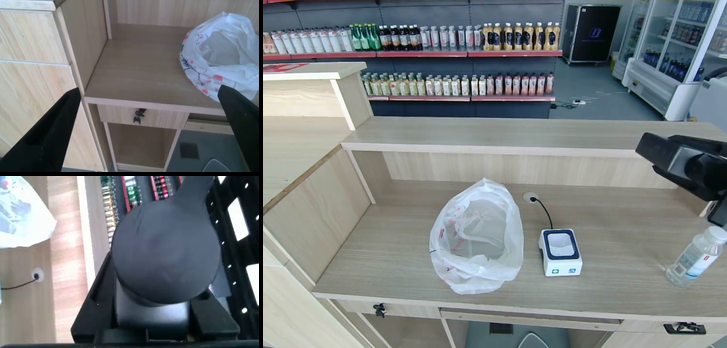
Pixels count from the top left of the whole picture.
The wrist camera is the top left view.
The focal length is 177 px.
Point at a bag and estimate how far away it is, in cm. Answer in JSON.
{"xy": [229, 51], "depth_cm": 61.7}
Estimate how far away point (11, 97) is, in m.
0.54
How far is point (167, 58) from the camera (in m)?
0.61
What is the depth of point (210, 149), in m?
1.09
